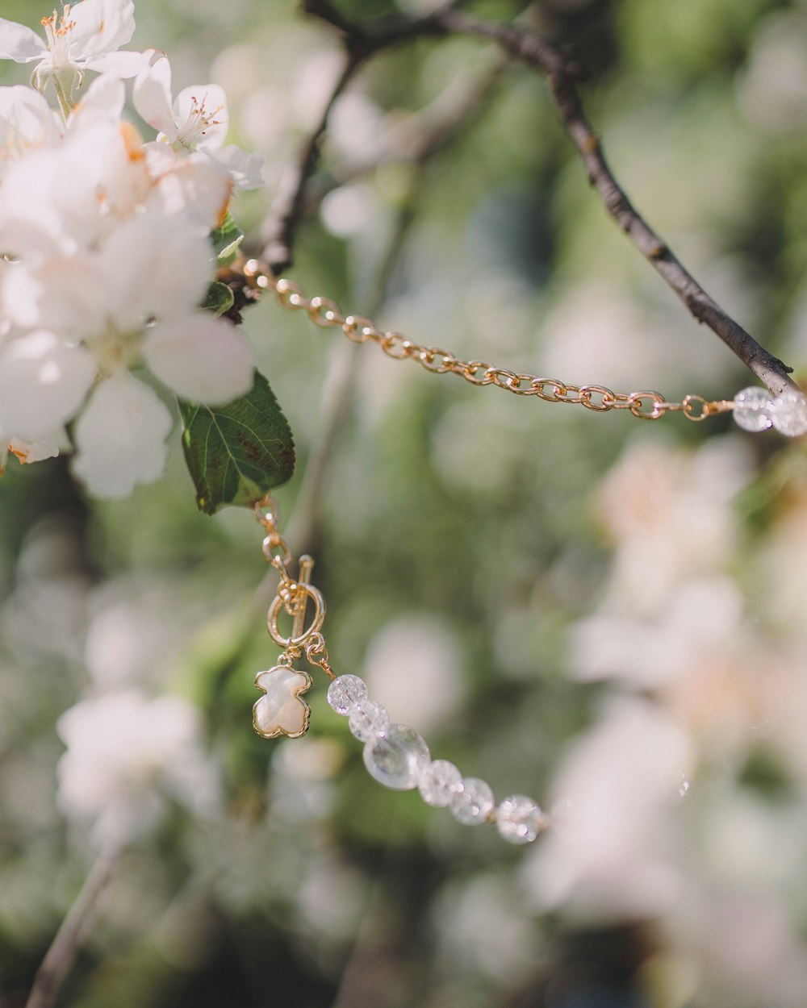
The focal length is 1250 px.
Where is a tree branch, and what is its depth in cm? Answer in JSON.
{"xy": [616, 193], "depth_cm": 22.1}
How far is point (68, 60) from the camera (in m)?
0.212
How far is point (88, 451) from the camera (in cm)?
18.5
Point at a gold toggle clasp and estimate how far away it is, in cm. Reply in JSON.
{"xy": [297, 609], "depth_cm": 22.5}
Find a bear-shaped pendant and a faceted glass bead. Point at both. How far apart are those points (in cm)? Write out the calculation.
Bear-shaped pendant: pixel (282, 702), depth ≈ 20.9 cm
Faceted glass bead: pixel (396, 757), depth ≈ 22.9 cm
Gap in the image plane ≈ 2.3 cm
Depth gap = 22.9 − 20.9 = 2.0 cm
Distance = √(gap in the image plane² + depth gap²) = √(2.3² + 2.0²) = 3.0 cm
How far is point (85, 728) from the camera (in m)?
0.325
